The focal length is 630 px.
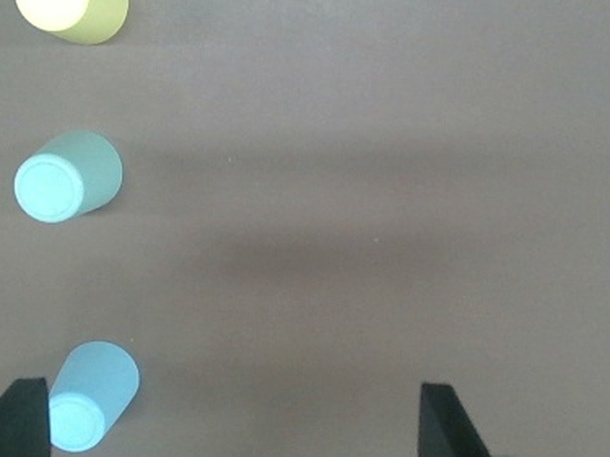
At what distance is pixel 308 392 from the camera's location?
63.5cm

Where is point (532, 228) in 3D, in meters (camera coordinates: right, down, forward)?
(0.210, -0.001, 0.591)

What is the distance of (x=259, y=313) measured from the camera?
2.007ft

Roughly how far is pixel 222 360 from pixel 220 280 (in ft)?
0.27

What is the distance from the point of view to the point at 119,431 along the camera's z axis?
0.65m

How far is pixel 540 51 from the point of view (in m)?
0.55

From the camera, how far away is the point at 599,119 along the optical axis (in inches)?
22.21

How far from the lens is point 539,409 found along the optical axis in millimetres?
643

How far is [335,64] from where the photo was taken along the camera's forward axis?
54.7 centimetres

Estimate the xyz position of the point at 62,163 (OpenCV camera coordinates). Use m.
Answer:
(-0.185, -0.050, 0.472)

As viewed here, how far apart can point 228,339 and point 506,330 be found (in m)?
0.27

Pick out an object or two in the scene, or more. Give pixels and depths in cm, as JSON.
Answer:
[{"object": "green cup", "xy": [69, 179], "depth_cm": 47.4}, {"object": "blue cup", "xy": [91, 392], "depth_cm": 54.3}]

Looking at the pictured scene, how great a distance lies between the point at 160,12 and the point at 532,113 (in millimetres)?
343

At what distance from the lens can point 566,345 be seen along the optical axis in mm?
624

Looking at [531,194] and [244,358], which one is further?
[244,358]

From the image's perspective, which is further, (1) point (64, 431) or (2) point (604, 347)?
(2) point (604, 347)

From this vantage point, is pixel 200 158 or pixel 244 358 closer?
pixel 200 158

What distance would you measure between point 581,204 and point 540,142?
0.07m
